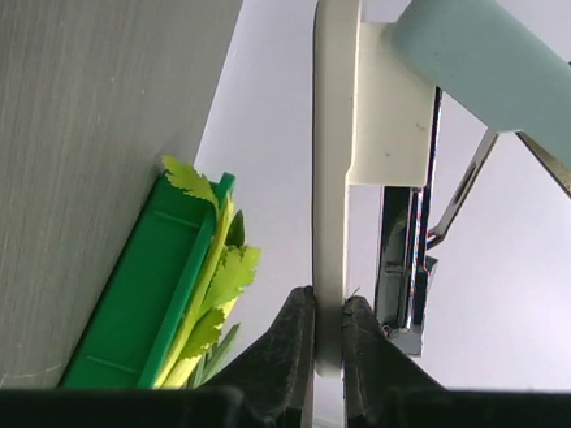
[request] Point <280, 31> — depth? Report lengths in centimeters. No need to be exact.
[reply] About 60 cm.
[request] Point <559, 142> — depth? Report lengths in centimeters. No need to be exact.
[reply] About 11 cm.
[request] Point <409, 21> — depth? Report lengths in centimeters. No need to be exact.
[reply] About 11 cm.
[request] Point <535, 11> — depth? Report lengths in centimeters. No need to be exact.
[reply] About 57 cm.
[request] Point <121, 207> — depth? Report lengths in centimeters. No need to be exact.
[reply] About 38 cm.
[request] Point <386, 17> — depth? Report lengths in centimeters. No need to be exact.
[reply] About 58 cm.
